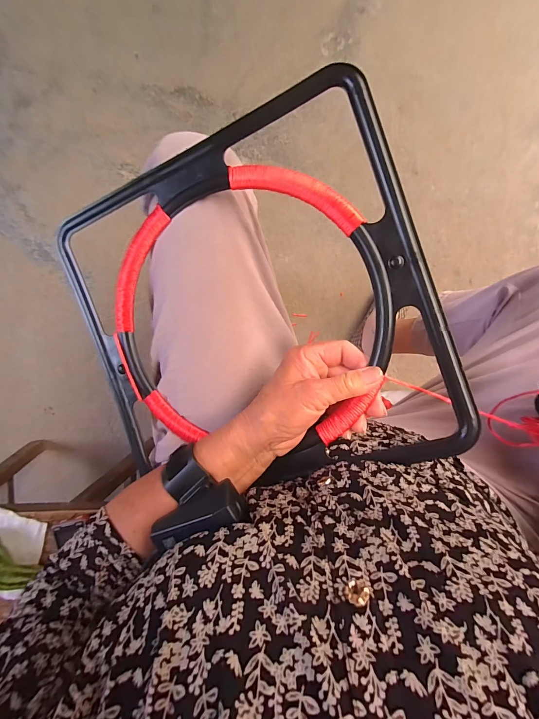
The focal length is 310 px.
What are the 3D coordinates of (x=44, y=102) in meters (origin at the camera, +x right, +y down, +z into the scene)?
(-0.607, -0.692, 0.844)

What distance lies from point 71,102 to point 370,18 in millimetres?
841

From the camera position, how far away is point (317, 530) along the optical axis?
0.670 feet

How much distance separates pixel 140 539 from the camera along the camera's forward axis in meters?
0.258

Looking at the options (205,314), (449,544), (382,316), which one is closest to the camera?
(449,544)

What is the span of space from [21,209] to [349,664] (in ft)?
3.786

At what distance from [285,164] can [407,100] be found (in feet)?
1.310

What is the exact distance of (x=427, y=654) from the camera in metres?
0.143

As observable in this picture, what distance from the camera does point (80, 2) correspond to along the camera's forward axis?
857 mm

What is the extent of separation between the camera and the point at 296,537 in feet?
0.658

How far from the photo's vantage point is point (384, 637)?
5.92 inches

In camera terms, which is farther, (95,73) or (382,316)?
(95,73)

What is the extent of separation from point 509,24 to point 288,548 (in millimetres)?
1413

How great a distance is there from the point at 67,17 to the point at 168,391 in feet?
3.877

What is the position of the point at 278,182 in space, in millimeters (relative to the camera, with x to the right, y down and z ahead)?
(8, -155, 274)

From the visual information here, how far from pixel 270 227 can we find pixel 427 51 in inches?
25.66

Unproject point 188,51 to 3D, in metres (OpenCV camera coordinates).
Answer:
(-0.213, -0.810, 0.825)

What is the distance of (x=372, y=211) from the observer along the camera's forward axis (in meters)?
0.841

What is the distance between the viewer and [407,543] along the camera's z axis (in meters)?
0.194

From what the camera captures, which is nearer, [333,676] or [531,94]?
[333,676]

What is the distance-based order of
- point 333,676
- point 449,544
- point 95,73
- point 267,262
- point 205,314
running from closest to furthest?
point 333,676
point 449,544
point 205,314
point 267,262
point 95,73

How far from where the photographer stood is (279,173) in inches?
10.64

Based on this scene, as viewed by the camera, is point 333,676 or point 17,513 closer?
point 333,676
